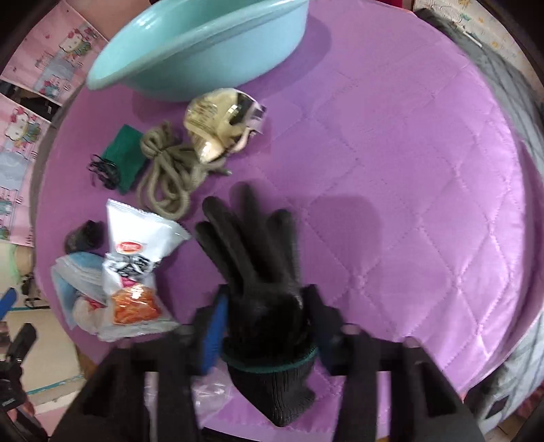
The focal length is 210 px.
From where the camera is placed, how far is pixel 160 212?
0.145 metres

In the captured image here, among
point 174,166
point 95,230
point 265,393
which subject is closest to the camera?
point 265,393

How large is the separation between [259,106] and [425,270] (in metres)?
0.162

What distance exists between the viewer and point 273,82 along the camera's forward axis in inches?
6.27

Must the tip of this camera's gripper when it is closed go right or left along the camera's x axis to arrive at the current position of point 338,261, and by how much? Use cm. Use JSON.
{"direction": "right", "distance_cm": 4.4}

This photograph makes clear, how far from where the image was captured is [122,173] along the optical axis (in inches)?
6.92

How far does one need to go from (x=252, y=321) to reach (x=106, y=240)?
0.195m

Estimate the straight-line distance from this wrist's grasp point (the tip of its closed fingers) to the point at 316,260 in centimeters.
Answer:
3.7

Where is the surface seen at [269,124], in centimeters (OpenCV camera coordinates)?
(0.1, -9.1, 15.4)

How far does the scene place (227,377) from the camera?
0.139 metres

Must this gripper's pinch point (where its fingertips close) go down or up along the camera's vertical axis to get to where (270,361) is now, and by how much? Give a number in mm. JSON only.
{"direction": "down", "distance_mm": 26}

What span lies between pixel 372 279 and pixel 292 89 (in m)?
0.169

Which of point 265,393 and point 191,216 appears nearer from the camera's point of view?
point 265,393

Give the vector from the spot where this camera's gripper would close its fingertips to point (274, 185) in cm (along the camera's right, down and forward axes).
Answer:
(0.3, -7.2, 1.6)

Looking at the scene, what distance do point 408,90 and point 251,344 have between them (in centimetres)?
23.9

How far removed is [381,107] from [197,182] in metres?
0.160

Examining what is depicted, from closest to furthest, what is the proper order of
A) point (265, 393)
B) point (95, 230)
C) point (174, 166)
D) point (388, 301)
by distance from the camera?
point (265, 393) < point (388, 301) < point (174, 166) < point (95, 230)

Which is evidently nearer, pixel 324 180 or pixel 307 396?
pixel 307 396

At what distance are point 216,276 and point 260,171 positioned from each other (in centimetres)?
8.4

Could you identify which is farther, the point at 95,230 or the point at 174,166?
the point at 95,230

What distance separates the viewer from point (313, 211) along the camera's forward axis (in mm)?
137

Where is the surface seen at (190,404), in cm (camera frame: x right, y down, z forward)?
(-2.2, 4.9, 4.2)

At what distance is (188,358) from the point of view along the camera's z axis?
0.210ft

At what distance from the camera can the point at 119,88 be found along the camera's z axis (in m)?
0.216

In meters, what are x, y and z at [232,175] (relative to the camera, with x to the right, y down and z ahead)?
(-0.028, -0.046, 0.155)

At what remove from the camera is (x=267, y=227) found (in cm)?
11.8

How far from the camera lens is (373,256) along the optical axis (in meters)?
0.123
